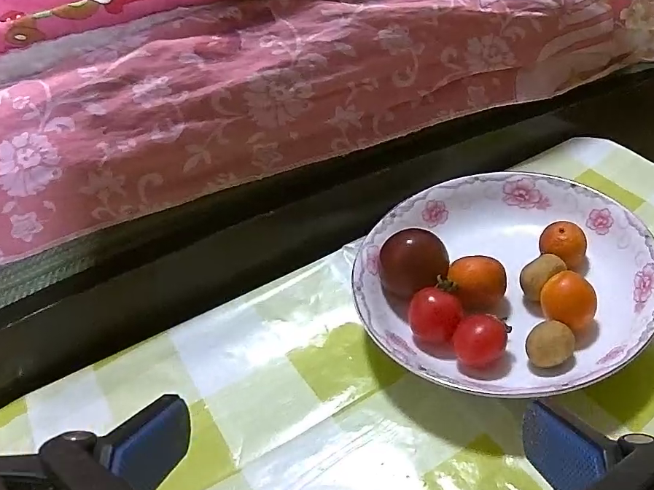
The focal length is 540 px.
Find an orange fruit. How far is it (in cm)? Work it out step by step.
Pixel: (477, 282)
Edge pixels: (450, 283), (506, 283)
Apparent size = 506 − 450 = 56 px
Real size ≈ 3.3 cm
Distance = focal length × real size ÷ apparent size = 540 × 3.3 ÷ 56 = 31.8 cm
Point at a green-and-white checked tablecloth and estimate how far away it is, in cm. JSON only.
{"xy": [351, 426], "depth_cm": 28.0}
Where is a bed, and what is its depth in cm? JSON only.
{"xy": [277, 61], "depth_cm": 32.6}
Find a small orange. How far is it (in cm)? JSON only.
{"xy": [563, 243], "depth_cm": 31.5}
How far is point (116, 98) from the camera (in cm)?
30.1
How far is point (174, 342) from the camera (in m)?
0.335
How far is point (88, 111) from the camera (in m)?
0.296
